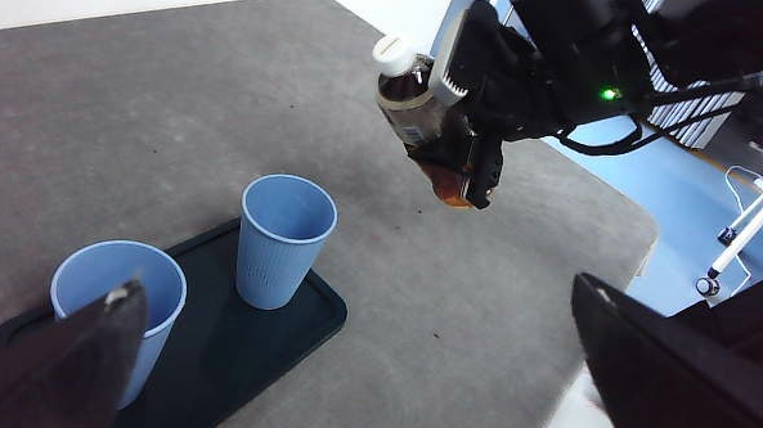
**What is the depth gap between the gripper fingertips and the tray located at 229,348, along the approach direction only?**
The approach-axis offset between the TCP and the tray located at 229,348 is 0.313 m.

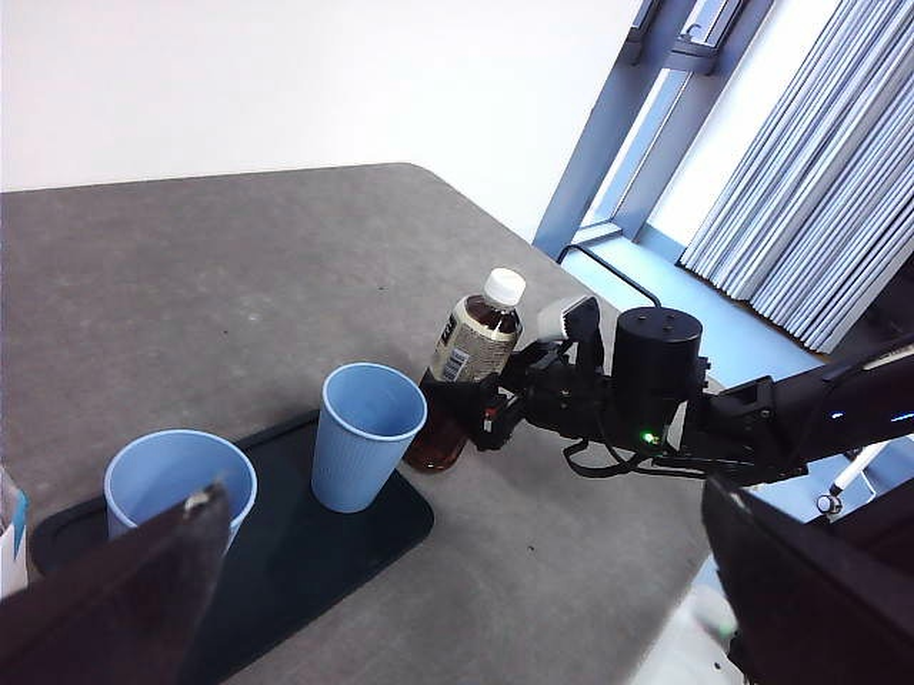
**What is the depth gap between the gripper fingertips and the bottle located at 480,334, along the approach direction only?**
The approach-axis offset between the TCP and the bottle located at 480,334 is 0.395 m.

